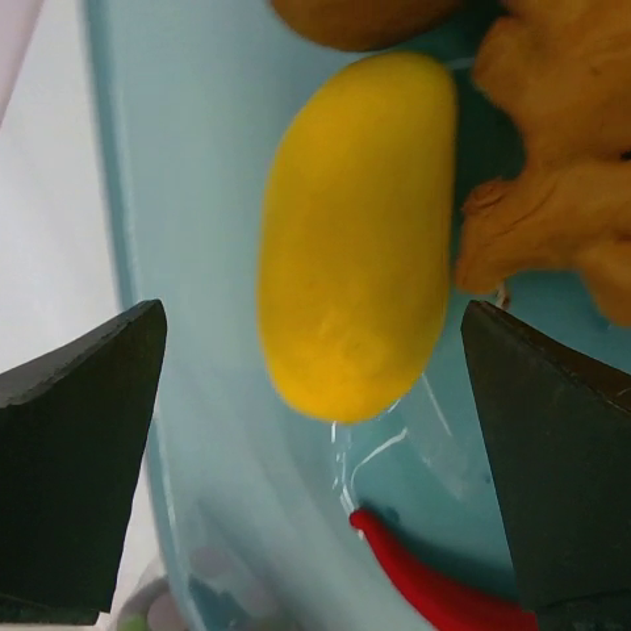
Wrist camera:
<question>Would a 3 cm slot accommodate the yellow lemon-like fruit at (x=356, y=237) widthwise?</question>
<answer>No</answer>
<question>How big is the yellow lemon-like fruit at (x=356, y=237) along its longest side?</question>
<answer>Approx. 10.5 cm</answer>
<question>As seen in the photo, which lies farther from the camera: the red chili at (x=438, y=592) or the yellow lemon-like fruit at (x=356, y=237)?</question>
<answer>The red chili</answer>
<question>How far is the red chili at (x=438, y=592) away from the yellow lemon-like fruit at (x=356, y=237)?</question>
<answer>Approx. 16.9 cm</answer>
